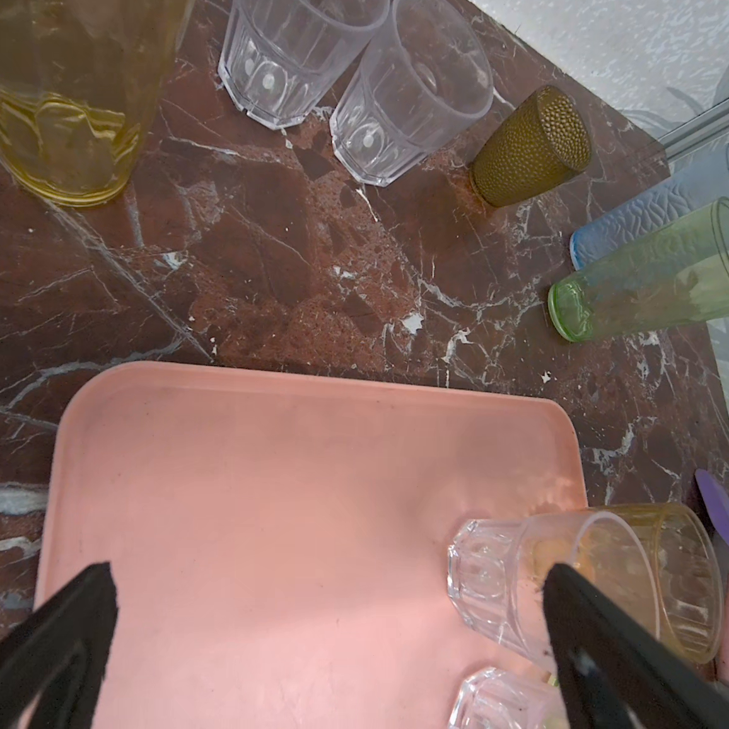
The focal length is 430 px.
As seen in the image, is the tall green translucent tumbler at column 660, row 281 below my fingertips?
No.

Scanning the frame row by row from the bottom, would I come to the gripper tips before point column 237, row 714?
No.

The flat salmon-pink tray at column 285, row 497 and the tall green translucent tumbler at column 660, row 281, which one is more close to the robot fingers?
The flat salmon-pink tray is the closer one.

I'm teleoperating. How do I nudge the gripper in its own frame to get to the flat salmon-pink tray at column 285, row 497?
Go 2.4 cm left, 8.8 cm down and 11.6 cm forward.

